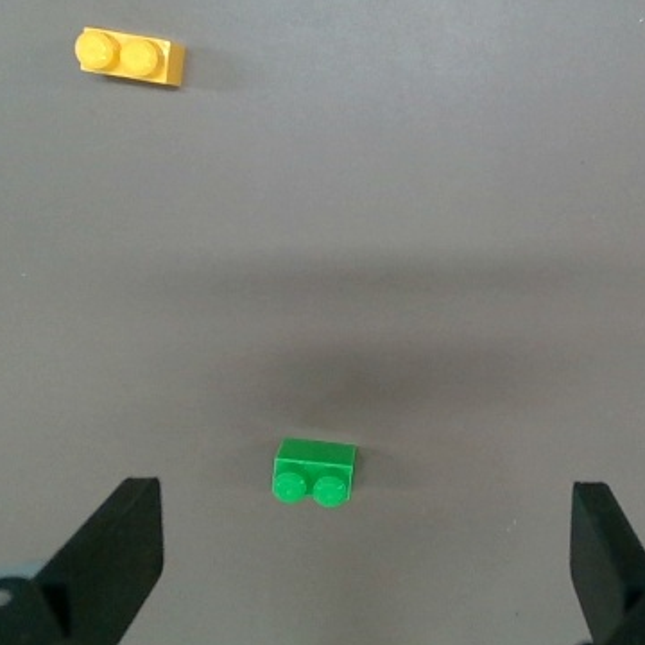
Question: When laying out callouts, which side of the yellow block at (131, 60), right or left, is farther from the gripper?
Answer: Left.

Question: Suppose the robot spins its wrist half a turn around the camera's viewing axis. Would the yellow block at (131, 60) then appear left or right of the green brick at (316, 470)?
Answer: Right.

